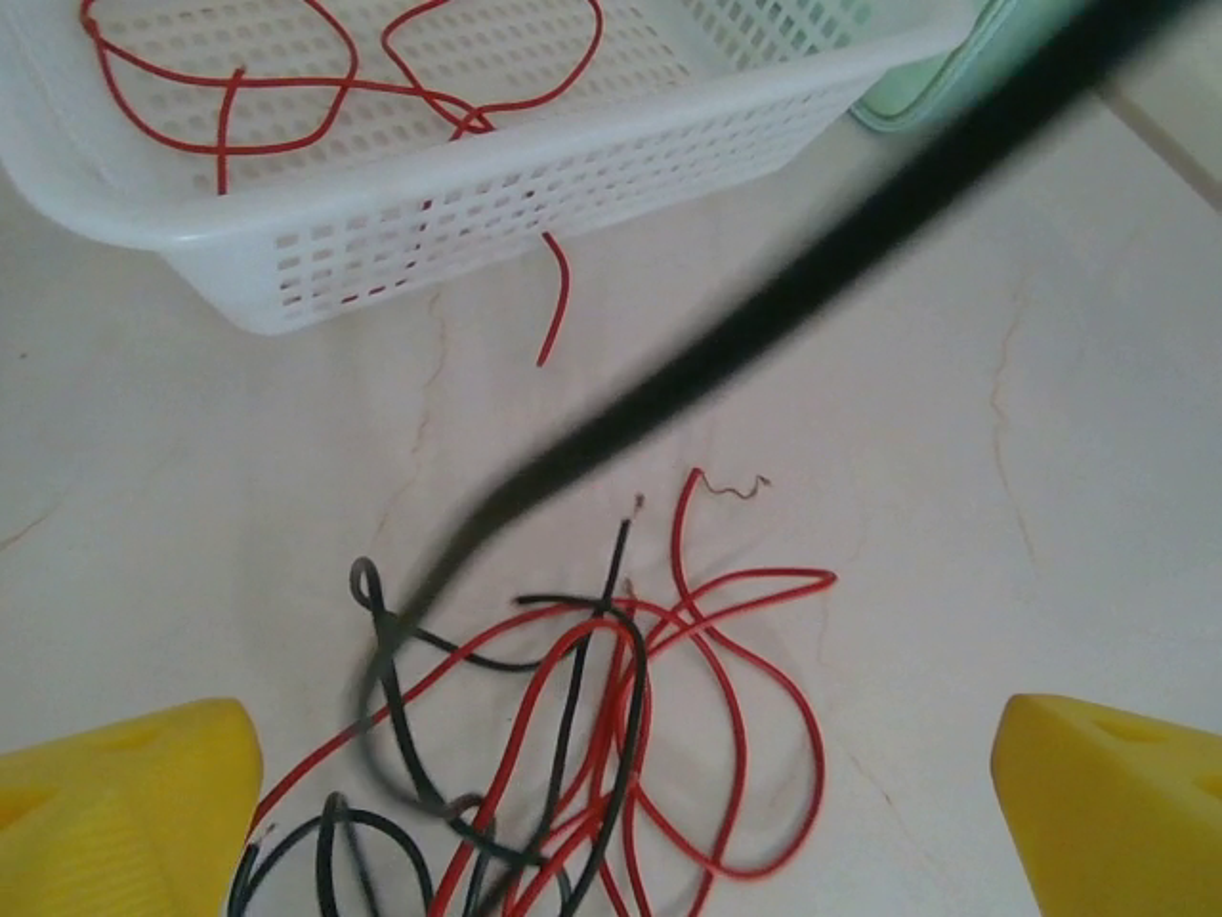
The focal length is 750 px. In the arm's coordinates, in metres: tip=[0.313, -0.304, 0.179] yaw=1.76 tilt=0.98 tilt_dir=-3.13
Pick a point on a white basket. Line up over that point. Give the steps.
White basket: pixel (701, 94)
Where the gripper would land: (493, 817)
Offset right in the picture ≈ 0.040 m
Offset up in the picture ≈ 0.203 m
Picture right, in the arm's axes = (cos(yaw), sin(yaw)) = (cos(1.76), sin(1.76)) = (-0.188, 0.982)
Picture up, in the arm's axes = (-sin(yaw), cos(yaw)) = (-0.982, -0.188)
Move = offset right × picture right + offset up × picture up = 0.040 × (-0.188, 0.982) + 0.203 × (-0.982, -0.188) = (-0.207, 0.001) m
New position = tip + move = (0.313, -0.304) + (-0.207, 0.001) = (0.106, -0.303) m
Length of the move = √((-0.207)² + 0.001²) = 0.207 m
Already lined up (within 0.02 m)? 0.207 ≥ 0.02, so no
